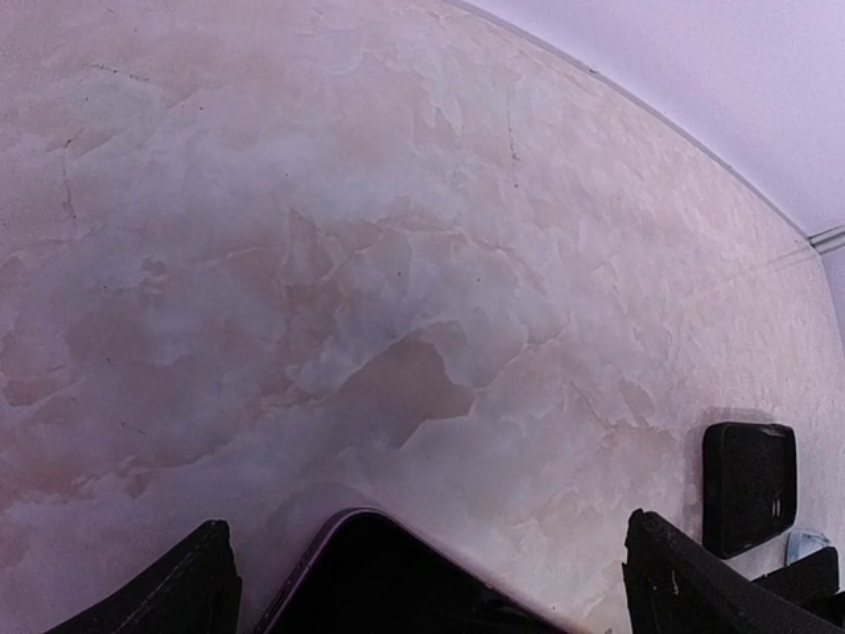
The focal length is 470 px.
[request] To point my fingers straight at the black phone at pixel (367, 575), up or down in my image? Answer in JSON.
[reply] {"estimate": "down"}
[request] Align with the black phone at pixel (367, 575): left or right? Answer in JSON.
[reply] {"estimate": "left"}
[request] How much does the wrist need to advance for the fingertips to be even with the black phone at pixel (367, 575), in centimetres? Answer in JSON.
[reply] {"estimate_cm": 0.7}
